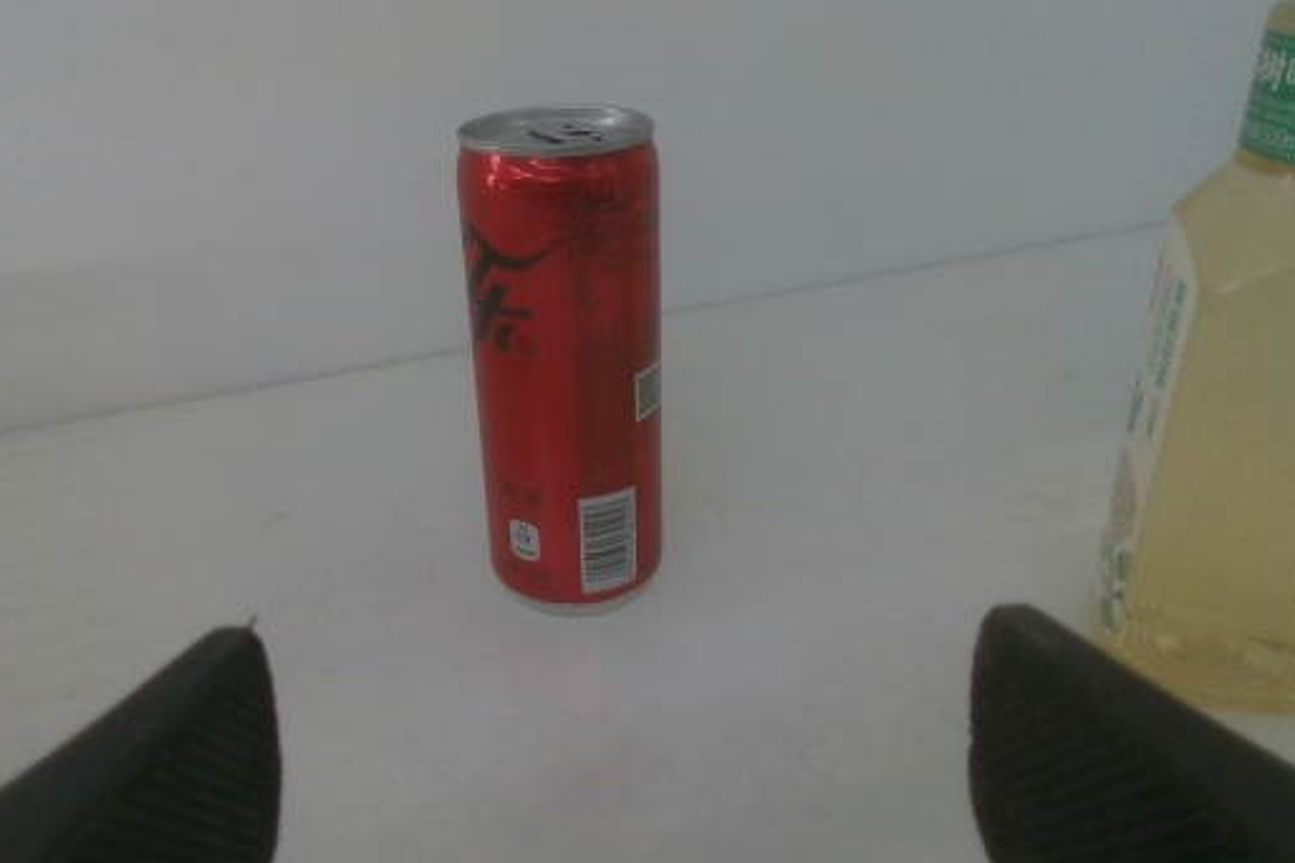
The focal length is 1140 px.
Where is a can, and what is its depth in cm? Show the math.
Location: (561, 359)
Opposite edges: (472, 360), (659, 358)
Span in pixels = sqrt((659 - 472)^2 + (360 - 358)^2) = 187 px
Actual span ≈ 5.3 cm
Depth = focal length * actual span / span in pixels = 1140 * 5.3 / 187 = 32.3 cm
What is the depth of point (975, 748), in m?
0.117
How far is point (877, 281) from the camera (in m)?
0.591
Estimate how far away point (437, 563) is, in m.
0.385
